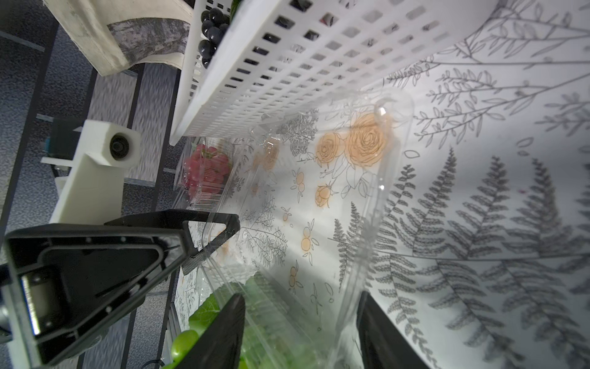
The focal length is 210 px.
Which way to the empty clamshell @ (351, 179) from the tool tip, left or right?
Right, no doubt.

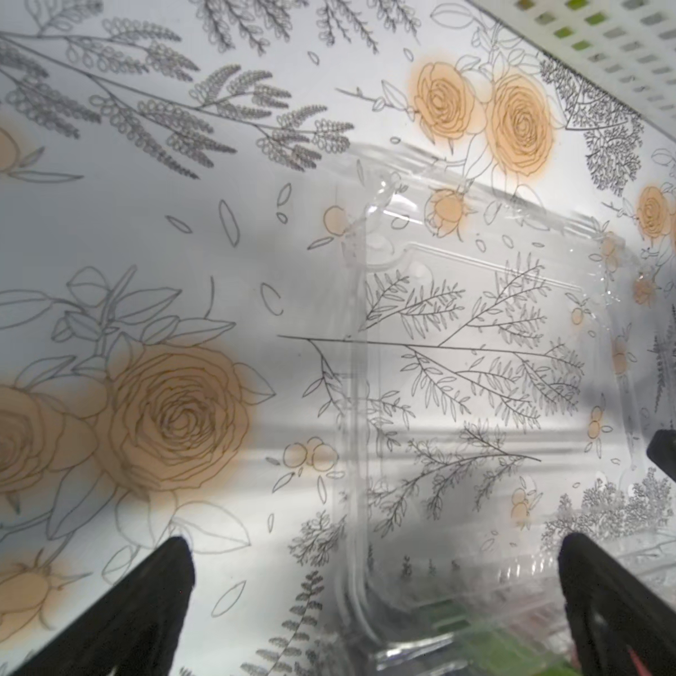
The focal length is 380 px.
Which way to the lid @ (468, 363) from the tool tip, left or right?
Right, no doubt.

